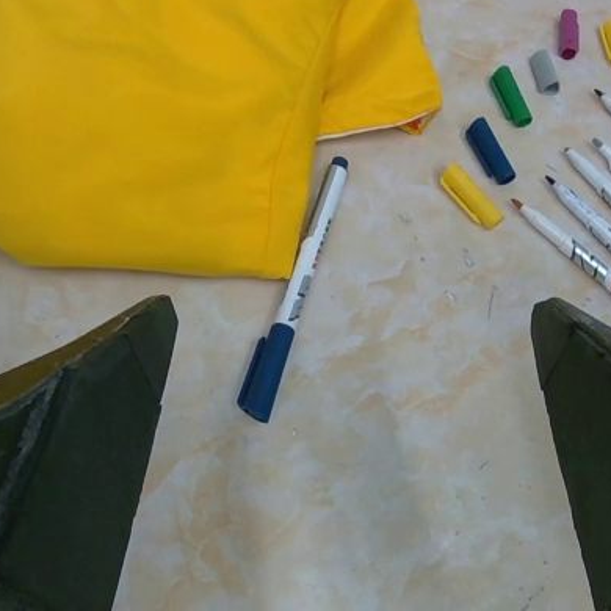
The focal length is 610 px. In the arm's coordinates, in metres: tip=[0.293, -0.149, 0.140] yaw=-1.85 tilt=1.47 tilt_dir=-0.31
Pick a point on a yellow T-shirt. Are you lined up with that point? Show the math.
Yellow T-shirt: at (104, 54)
Where the gripper would land if lowered vertically: (291, 450)
Gap right in the image ≈ -0.099 m
Gap up in the image ≈ 0.145 m
Image right, in the arm's axes = (cos(yaw), sin(yaw)) = (cos(-1.85), sin(-1.85)) = (-0.276, -0.961)
Image up, in the arm's axes = (-sin(yaw), cos(yaw)) = (0.961, -0.276)
Move = gap right × image right + gap up × image up = -0.099 × (-0.276, -0.961) + 0.145 × (0.961, -0.276) = (0.167, 0.055) m
Goal = tip + move = (0.293, -0.149) + (0.167, 0.055) = (0.460, -0.094) m
Length of the move = √(0.167² + 0.055²) = 0.176 m
Lined up (within 0.02 m)? 0.176 ≥ 0.02, so no
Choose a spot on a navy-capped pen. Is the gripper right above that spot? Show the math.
Navy-capped pen: at (257, 395)
Where the gripper would land if lowered vertically: (291, 450)
Gap right in the image ≈ -0.017 m
Gap up in the image ≈ 0.018 m
Image right, in the arm's axes = (cos(yaw), sin(yaw)) = (cos(-1.85), sin(-1.85)) = (-0.276, -0.961)
Image up, in the arm's axes = (-sin(yaw), cos(yaw)) = (0.961, -0.276)
Move = gap right × image right + gap up × image up = -0.017 × (-0.276, -0.961) + 0.018 × (0.961, -0.276) = (0.022, 0.011) m
Goal = tip + move = (0.293, -0.149) + (0.022, 0.011) = (0.315, -0.138) m
Length of the move = √(0.022² + 0.011²) = 0.025 m
Lined up (within 0.02 m)? 0.025 ≥ 0.02, so no
